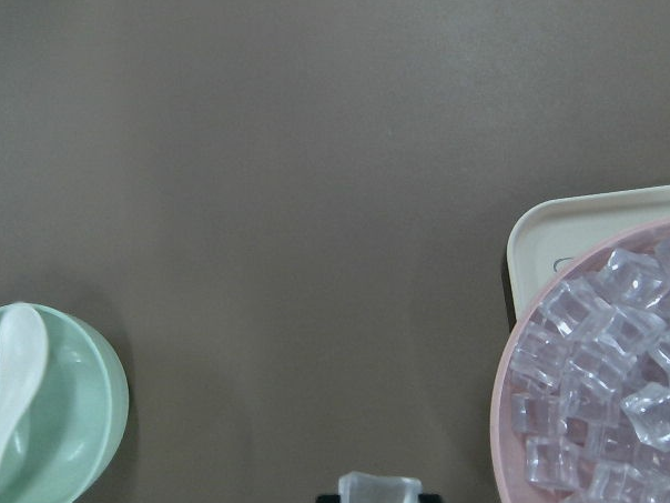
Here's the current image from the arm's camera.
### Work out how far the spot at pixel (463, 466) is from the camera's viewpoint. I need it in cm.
32.1 cm

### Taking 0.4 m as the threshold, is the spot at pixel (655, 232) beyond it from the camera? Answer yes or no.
no

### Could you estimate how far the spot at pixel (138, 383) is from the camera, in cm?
36.8 cm

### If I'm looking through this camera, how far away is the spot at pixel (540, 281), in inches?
12.8 in

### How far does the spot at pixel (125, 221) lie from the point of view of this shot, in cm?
38.7 cm

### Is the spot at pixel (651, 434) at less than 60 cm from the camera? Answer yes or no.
yes

